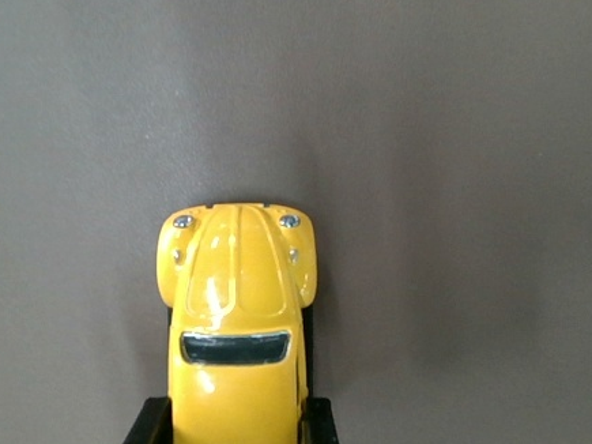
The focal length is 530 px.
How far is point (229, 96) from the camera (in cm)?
17.1
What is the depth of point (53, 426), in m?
0.184
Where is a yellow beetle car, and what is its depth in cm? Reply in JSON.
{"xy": [236, 264], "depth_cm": 14.1}
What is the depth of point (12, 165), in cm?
17.4
